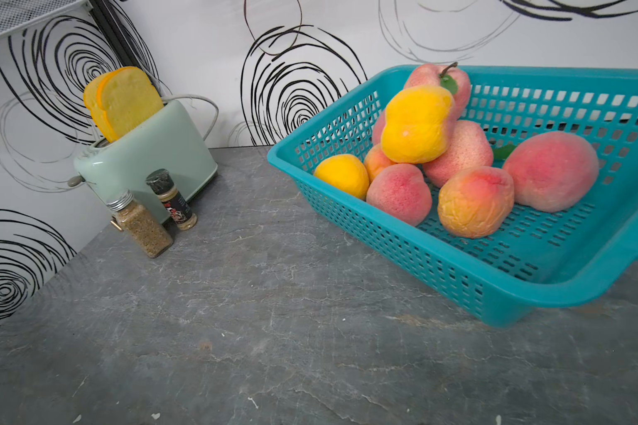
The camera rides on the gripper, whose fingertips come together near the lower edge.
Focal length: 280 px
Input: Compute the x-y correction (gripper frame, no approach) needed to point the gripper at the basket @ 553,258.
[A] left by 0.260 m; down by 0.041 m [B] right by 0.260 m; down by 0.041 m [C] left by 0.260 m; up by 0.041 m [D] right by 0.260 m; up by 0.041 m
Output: B
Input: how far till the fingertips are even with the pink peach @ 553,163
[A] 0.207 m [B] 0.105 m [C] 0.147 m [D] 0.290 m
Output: A
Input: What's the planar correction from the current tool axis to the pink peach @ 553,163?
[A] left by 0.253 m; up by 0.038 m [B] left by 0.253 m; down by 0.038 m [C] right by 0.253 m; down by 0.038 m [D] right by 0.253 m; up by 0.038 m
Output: D
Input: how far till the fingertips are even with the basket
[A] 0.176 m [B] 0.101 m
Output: A
